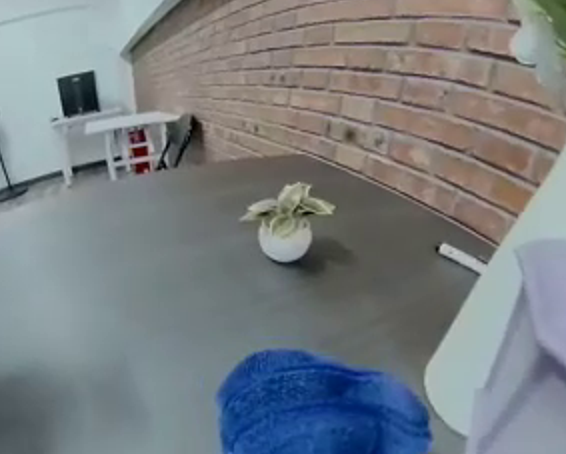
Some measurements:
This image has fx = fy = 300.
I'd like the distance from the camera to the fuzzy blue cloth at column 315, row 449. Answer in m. 0.079 m, roughly.
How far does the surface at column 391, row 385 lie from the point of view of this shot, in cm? The depth is 10.9 cm.
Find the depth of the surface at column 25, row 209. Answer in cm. Roughly 58.7 cm from the viewpoint.
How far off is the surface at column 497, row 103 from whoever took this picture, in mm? I'd estimate 458 mm.
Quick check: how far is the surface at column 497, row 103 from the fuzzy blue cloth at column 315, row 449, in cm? 58.5 cm or so.
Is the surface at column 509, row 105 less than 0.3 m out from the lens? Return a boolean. false
